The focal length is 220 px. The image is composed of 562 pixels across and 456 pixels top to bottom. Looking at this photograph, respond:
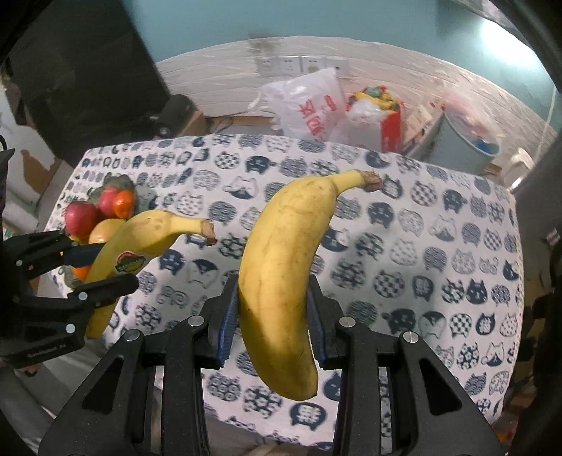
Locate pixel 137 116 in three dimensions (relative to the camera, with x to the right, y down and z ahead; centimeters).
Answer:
(-60.3, -49.6, 74.4)

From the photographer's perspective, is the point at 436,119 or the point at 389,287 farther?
the point at 436,119

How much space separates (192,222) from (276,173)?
0.684 feet

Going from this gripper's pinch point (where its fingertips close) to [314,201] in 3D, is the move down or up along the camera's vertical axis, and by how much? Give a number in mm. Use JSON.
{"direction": "up", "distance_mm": 50}

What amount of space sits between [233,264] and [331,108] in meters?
0.63

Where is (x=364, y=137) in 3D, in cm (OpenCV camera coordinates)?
(27.5, -26.6, 56.3)

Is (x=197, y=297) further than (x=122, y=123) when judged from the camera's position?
No

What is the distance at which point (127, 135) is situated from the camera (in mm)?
734

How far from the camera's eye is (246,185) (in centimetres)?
31.6

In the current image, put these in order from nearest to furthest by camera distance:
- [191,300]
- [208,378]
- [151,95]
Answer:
1. [208,378]
2. [191,300]
3. [151,95]

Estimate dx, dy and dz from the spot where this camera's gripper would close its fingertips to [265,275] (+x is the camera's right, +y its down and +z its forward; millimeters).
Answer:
(-4, -14, -31)

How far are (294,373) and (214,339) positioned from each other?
0.05 metres

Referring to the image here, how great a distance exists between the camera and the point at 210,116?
974 mm

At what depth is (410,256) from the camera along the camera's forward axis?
23.8 cm

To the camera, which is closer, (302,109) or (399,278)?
(399,278)

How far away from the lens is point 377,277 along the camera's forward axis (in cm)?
23.9

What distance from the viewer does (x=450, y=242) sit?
0.755 feet

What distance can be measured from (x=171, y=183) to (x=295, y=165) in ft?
0.71

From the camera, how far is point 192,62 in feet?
2.24

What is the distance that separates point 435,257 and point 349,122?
0.48 meters

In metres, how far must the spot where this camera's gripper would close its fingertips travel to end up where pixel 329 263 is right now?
0.15

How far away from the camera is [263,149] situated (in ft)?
1.08

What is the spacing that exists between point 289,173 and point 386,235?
6.41 inches

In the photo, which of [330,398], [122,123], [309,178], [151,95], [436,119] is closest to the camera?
[309,178]

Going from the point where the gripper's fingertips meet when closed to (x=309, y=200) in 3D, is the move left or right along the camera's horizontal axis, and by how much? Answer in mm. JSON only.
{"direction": "right", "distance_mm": 18}

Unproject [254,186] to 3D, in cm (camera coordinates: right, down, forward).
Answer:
(-2.6, -6.0, 31.4)

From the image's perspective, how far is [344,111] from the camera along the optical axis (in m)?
0.56
